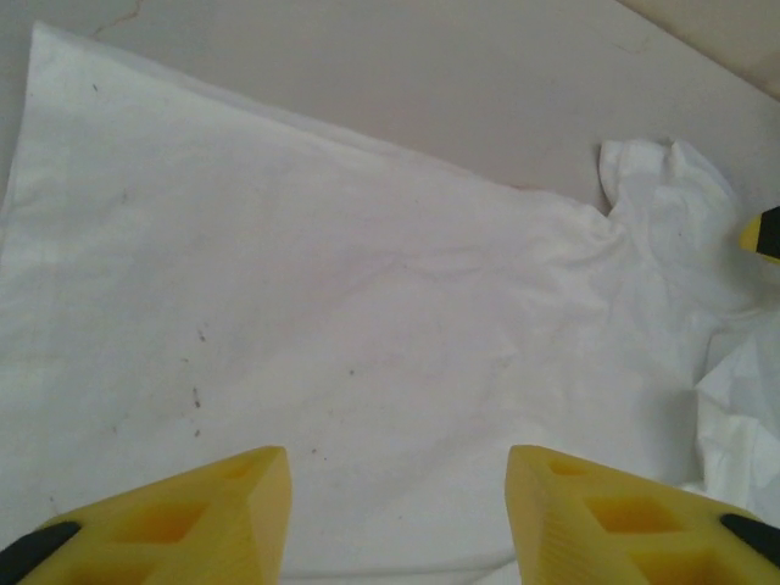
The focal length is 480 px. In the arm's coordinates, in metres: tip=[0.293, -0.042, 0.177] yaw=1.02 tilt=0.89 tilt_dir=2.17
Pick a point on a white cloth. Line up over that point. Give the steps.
White cloth: at (237, 274)
Where the gripper would land: (248, 466)
Offset right in the image ≈ -0.014 m
Offset up in the image ≈ 0.096 m
Image right, in the arm's axes = (cos(yaw), sin(yaw)) = (cos(1.02), sin(1.02)) = (0.523, 0.852)
Image up, in the arm's axes = (-sin(yaw), cos(yaw)) = (-0.852, 0.523)
Move = offset right * image right + offset up * image up = -0.014 * (0.523, 0.852) + 0.096 * (-0.852, 0.523) = (-0.089, 0.038) m
New position = tip + move = (0.293, -0.042) + (-0.089, 0.038) = (0.204, -0.004) m
Distance to move = sqrt((-0.089)^2 + 0.038^2) = 0.097 m
Lined up already (within 0.02 m)? 0.097 >= 0.02, so no
